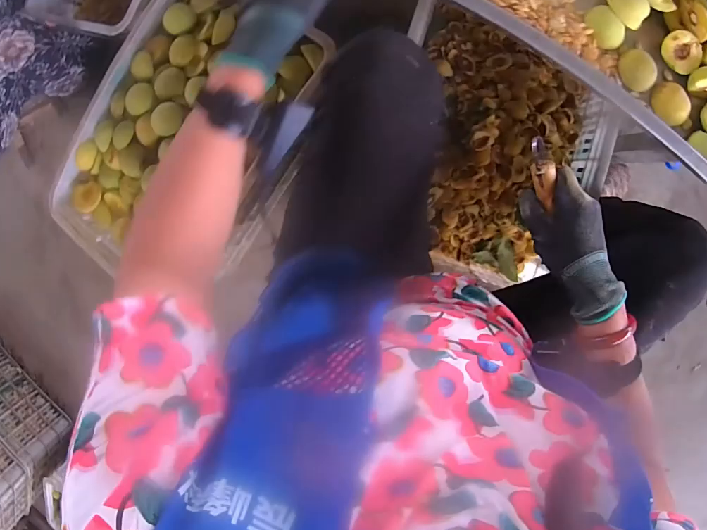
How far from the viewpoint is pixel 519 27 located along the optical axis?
387 millimetres

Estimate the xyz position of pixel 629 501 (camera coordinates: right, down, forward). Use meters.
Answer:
(0.175, 0.160, 0.210)

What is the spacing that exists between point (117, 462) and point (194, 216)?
20.8 centimetres

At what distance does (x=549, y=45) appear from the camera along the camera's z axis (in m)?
0.39

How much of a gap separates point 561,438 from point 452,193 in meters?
0.54

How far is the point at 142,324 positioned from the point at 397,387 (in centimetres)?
16.1

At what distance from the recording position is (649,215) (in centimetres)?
51.2

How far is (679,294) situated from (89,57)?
3.581 feet

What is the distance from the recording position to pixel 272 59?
32.2cm

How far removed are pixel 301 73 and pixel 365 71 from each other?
0.864ft

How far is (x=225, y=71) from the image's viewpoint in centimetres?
30.7

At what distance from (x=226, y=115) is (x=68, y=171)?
57.9 centimetres

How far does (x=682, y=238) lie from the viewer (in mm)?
449

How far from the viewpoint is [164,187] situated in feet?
1.01

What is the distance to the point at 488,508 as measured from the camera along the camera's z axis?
0.632 feet

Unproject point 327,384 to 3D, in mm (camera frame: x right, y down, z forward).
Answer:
(-16, 71, 252)

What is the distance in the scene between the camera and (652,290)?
44.7cm

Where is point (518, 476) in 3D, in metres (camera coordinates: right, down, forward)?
(0.098, 0.131, 0.229)
